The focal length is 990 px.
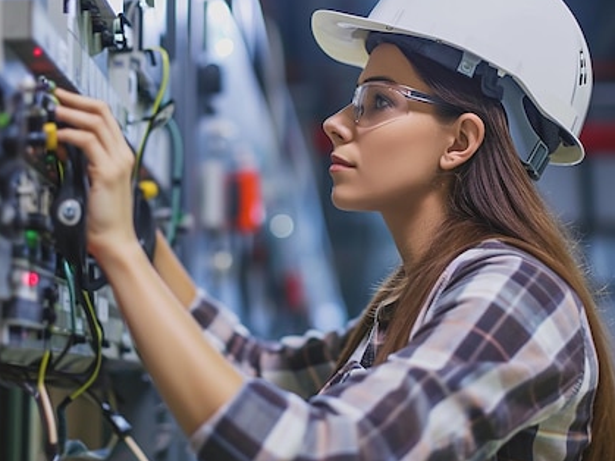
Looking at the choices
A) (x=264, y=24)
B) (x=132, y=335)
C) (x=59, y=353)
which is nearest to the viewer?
(x=132, y=335)

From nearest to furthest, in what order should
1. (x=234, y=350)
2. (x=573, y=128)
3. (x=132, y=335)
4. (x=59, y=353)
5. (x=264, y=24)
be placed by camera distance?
(x=132, y=335) < (x=59, y=353) < (x=573, y=128) < (x=234, y=350) < (x=264, y=24)

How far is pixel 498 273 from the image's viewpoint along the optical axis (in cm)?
113

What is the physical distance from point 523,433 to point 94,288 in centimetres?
53

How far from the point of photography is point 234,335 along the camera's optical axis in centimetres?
185

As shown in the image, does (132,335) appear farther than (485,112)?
No

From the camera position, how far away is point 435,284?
1.25m

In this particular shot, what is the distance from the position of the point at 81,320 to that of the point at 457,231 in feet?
1.68

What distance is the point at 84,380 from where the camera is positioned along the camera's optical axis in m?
1.27

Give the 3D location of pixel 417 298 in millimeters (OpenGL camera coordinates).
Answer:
(139, -86, -1264)

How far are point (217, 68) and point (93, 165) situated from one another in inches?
53.8

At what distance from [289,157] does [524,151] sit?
3820mm

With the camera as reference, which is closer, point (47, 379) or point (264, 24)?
point (47, 379)

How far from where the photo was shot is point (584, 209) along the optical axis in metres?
9.02

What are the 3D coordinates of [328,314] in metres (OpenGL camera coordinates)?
(0.17, -0.72, -8.45)

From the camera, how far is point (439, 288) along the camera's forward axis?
1.23m

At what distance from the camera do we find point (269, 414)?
3.13 ft

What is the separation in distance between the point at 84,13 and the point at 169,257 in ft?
1.79

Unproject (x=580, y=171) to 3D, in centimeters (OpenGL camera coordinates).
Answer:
(245, 54, -909)

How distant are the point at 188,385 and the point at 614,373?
0.64m

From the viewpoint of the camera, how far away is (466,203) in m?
1.40

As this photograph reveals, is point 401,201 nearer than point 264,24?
Yes

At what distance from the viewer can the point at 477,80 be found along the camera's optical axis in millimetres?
1446
